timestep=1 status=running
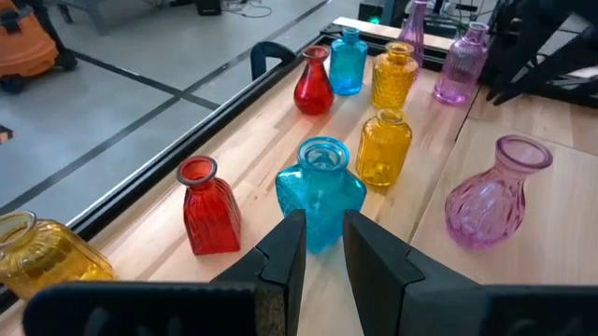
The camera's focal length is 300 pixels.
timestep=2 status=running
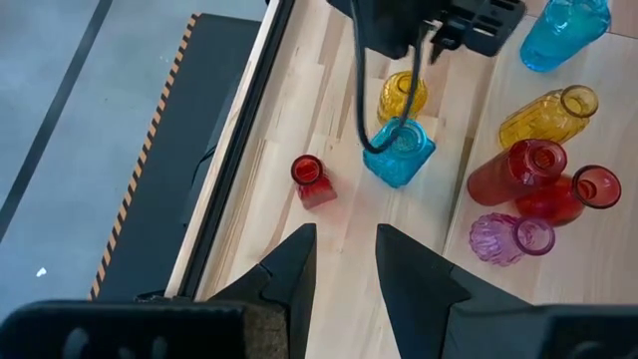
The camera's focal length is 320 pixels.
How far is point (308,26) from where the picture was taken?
543 millimeters
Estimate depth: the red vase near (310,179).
374 millimeters
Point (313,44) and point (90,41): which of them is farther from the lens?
point (90,41)
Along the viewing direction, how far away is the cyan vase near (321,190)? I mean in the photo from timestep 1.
268 millimeters
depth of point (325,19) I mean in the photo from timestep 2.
544 millimeters
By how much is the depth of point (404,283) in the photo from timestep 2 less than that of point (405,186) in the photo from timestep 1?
327 millimeters
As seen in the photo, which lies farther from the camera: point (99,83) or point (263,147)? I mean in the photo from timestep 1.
point (99,83)
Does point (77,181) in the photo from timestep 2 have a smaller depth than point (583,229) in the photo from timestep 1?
no
